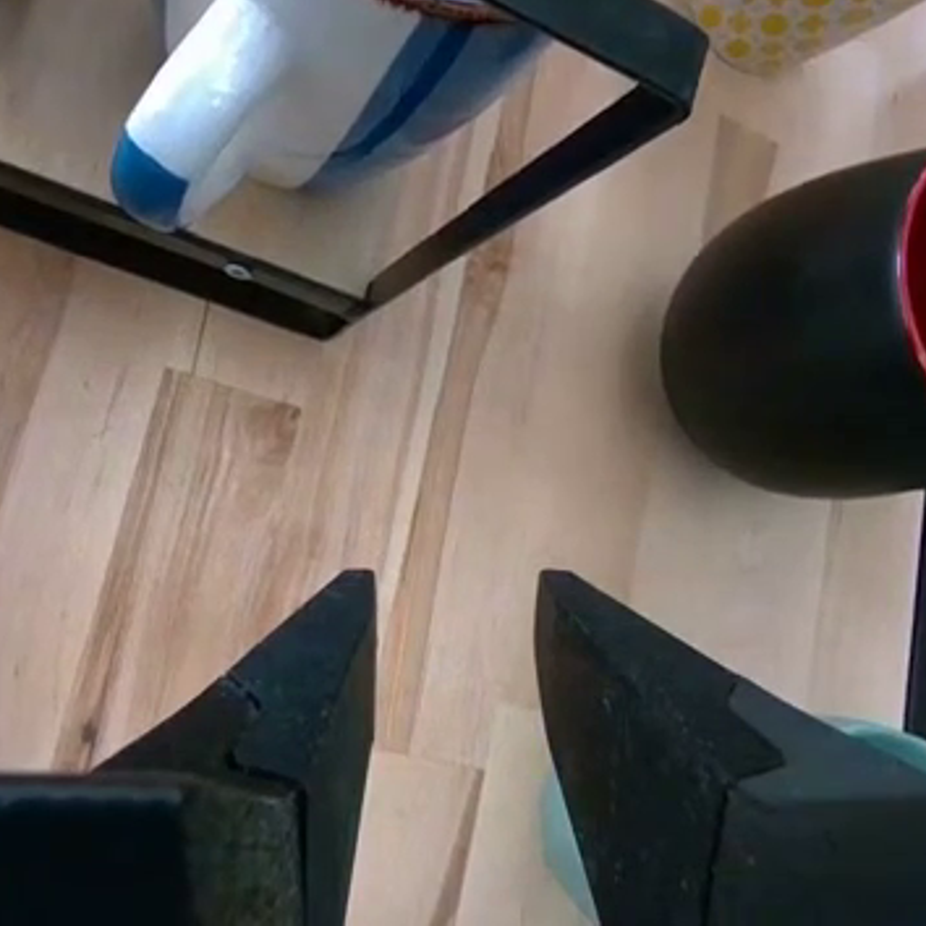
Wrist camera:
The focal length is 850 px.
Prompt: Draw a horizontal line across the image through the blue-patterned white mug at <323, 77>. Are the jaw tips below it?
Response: yes

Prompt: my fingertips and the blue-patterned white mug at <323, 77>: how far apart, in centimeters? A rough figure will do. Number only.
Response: 10

